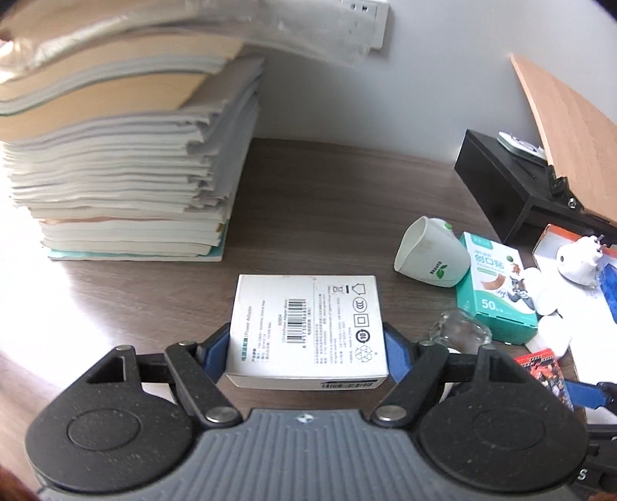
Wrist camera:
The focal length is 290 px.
**Question:** Looking at this photo, what's the depth of the white power-adapter box located at (309, 319), in mm? No need to be exact.
**Answer:** 138mm

**Question:** Estimate, in the real 3D scene, the distance from the spot at pixel (550, 279) to the white power-adapter box located at (309, 319). Give it in mm. No need to be exact.
**Answer:** 315mm

**Question:** Find the distance between the spot at pixel (285, 287) and the camera. Give it in mm. No need to be exact.
**Answer:** 148mm

**Question:** Which sits further from the lens, the spot at pixel (550, 279) or the spot at pixel (361, 392)?
**Answer:** The spot at pixel (550, 279)

